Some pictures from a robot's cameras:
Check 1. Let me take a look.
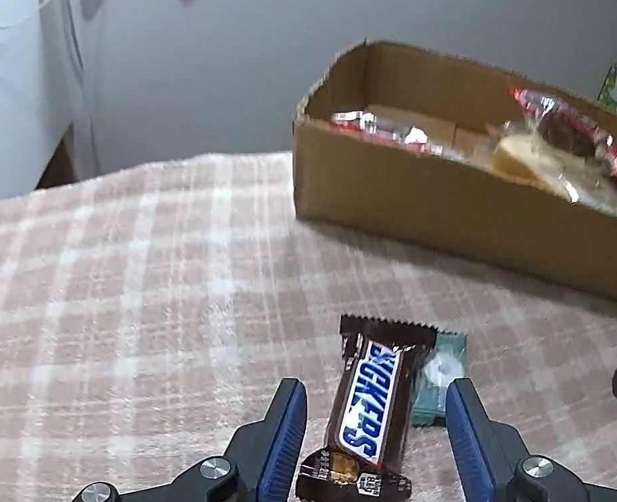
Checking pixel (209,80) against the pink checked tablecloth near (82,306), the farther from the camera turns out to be pixel (209,80).
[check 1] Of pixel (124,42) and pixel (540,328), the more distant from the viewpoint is pixel (124,42).
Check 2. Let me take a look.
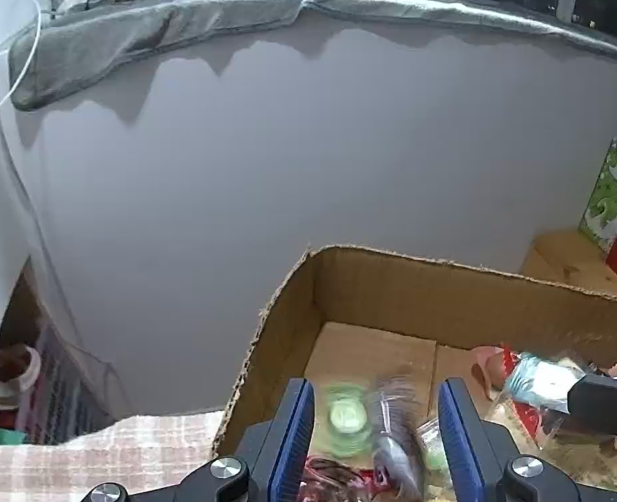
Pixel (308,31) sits 48.4 centimeters from the camera.
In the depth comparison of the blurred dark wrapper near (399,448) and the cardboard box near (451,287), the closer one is the blurred dark wrapper.
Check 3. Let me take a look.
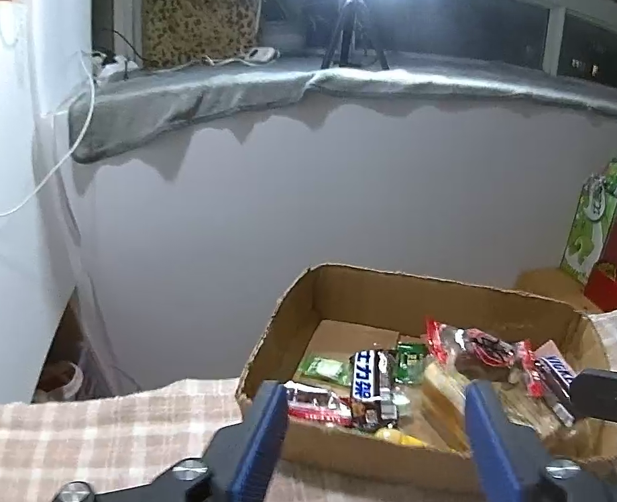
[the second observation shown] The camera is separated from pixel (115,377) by 77.1 centimeters.
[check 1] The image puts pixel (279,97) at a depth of 68.6 centimeters.
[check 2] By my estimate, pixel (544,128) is 62.9 centimeters from the camera.
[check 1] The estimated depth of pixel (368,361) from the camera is 15.8 centimeters.
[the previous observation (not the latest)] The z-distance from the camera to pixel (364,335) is 26.6 centimeters.
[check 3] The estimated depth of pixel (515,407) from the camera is 24.9 centimeters.
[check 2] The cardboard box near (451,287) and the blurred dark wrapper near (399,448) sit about 10.4 centimeters from each other.
